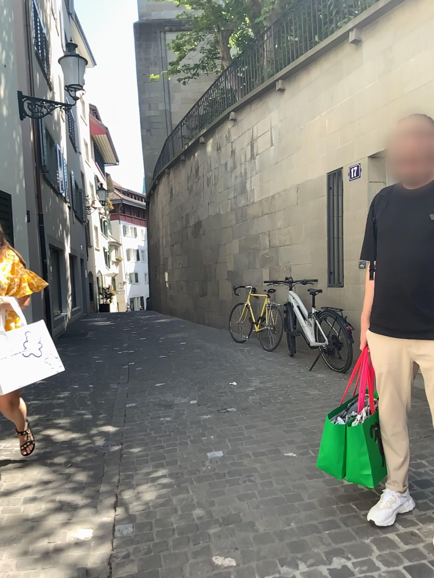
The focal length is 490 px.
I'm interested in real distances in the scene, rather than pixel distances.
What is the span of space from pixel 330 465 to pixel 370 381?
0.46m

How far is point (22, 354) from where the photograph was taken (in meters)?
2.97

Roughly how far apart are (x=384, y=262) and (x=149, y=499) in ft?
6.03

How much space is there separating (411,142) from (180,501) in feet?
7.10

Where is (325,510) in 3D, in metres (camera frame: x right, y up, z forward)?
(0.55, -1.13, 2.47)

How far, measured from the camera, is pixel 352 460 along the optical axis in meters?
2.32

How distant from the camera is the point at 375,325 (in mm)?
2230

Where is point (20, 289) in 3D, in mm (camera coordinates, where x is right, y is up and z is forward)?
(-1266, -11, 3119)

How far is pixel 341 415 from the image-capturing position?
2414 millimetres

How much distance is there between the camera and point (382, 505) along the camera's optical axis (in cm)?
224

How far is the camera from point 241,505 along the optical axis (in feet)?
8.50

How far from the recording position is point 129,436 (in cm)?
387

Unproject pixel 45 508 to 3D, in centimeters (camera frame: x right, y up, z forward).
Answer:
(-96, -122, 269)

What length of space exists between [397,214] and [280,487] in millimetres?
1654

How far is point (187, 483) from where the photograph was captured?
2.93 metres

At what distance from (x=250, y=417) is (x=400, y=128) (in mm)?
2738

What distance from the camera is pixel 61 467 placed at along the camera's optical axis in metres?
3.28
